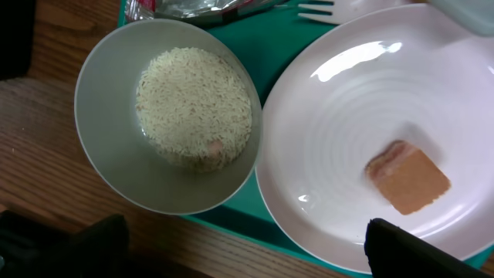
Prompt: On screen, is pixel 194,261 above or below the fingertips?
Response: below

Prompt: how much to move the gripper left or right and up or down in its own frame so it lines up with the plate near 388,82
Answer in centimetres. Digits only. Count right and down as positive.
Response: [10, -3]

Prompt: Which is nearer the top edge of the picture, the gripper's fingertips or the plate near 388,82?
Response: the plate near 388,82

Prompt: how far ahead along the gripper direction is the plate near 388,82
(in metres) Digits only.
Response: 0.10

